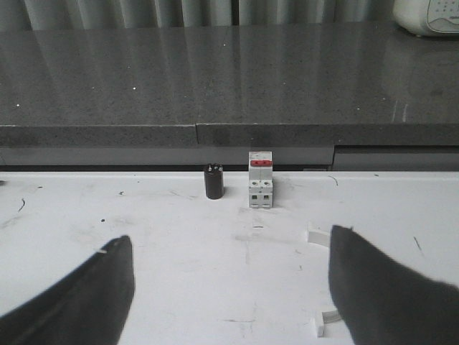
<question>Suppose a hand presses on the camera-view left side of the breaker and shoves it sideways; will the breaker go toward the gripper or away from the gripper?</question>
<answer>Away from the gripper</answer>
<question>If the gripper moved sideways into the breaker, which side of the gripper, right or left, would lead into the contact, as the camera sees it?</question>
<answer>Right</answer>
